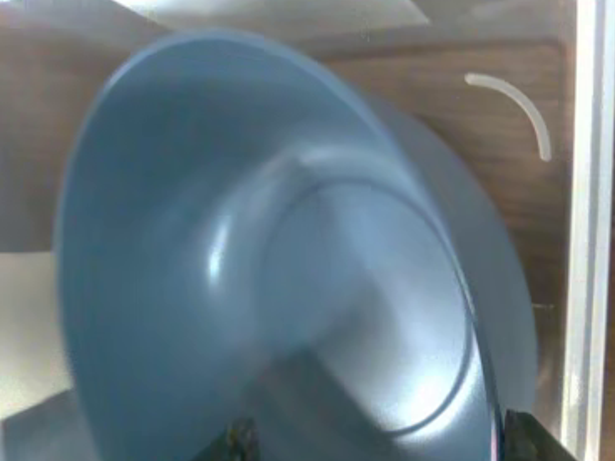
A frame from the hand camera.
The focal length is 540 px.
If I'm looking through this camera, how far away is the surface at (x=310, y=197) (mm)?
189mm
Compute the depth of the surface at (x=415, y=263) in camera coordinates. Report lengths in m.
0.175m
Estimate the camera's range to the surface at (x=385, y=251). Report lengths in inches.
7.1in
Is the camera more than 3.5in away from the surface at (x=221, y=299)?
Yes
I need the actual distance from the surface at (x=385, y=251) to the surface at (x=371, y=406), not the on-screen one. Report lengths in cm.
5.5cm
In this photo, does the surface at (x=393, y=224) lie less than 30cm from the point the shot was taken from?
Yes
